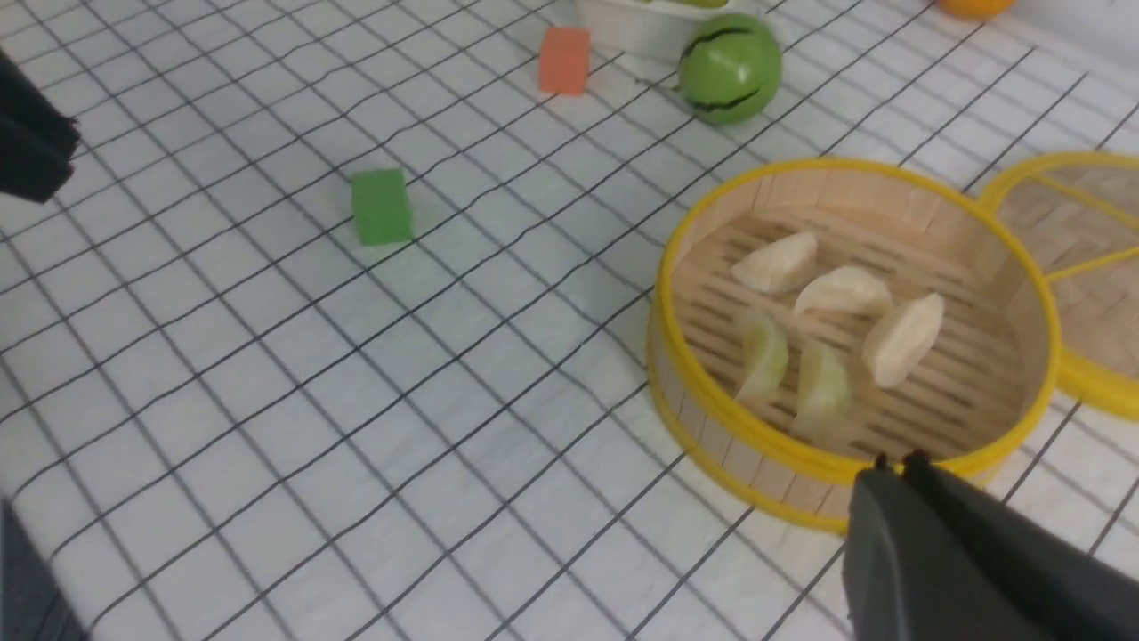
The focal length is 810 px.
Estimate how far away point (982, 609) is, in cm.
8.0
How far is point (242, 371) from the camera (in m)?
0.500
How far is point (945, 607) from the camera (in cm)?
8.1
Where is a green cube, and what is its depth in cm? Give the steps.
Pixel: (381, 207)
Endpoints: (377, 171), (385, 243)
Span in the image = √((385 - 377)² + (243 - 171)²) = 72 px
Physical span ≈ 4.9 cm
Distance from the camera = focal length × physical span / span in the image = 810 × 4.9 / 72 = 55.1 cm
